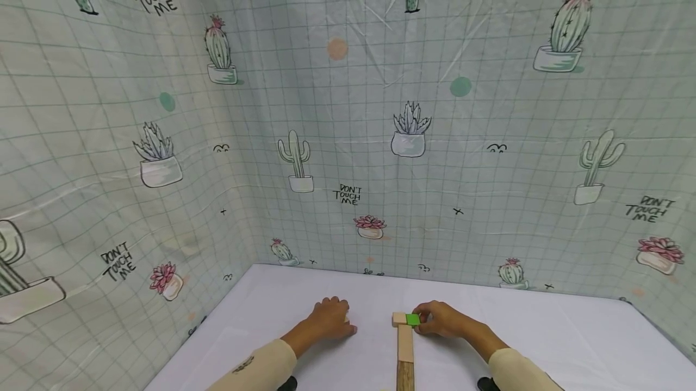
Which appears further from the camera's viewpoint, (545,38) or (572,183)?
(572,183)

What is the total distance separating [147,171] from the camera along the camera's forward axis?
43.9 centimetres

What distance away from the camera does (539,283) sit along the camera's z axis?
0.672m

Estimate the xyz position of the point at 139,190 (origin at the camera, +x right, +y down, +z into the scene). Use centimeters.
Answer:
(-34.1, -1.1, 44.2)

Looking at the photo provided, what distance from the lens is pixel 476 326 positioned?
48.2 centimetres

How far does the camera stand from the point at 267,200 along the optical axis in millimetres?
685

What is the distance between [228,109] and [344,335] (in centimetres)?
58.4

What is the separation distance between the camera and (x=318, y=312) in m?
0.553

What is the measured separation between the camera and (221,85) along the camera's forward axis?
0.556 m

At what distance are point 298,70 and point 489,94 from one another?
36.1 centimetres

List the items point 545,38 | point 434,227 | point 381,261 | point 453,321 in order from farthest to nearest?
point 381,261 → point 434,227 → point 453,321 → point 545,38

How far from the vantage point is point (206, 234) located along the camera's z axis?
596 mm

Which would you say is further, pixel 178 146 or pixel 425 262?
pixel 425 262

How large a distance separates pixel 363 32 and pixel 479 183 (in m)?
0.403

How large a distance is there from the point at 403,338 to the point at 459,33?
0.652 meters

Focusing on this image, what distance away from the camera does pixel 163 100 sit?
1.551 feet

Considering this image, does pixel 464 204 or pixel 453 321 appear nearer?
pixel 453 321

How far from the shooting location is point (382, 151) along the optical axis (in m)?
0.568

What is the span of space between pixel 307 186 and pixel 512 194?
0.456 m

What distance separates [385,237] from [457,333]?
273 millimetres

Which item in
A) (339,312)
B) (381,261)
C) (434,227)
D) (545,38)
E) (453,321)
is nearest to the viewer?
(545,38)

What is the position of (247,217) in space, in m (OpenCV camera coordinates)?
(-0.266, 0.065, 0.730)

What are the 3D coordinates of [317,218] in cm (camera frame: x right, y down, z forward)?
(-6.8, 6.3, 68.7)
